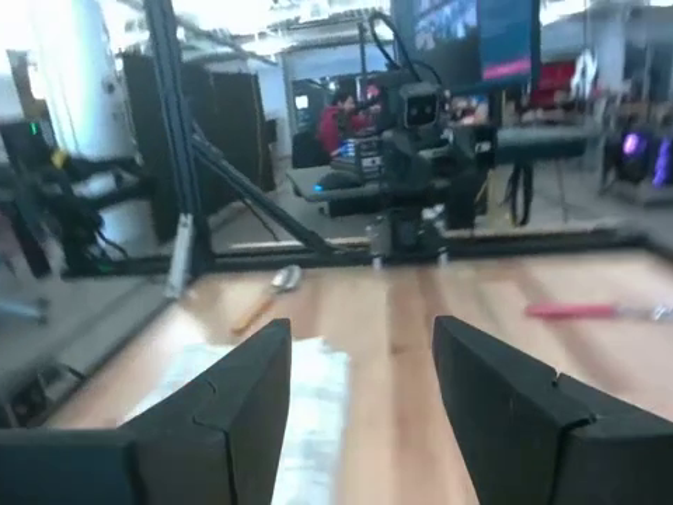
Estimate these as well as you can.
So how far away from us is the surface at (665, 272) in this picture in metres? Just the number.

0.640

Give an estimate of the distance between the surface at (236, 466) and the surface at (619, 345). Use metres. Just the number.

0.509

Is the surface at (619, 345) or the surface at (94, 76) the nearer one?

surface at (619, 345)

What is the depth value of the surface at (236, 466) in metres? Just the number.

0.061

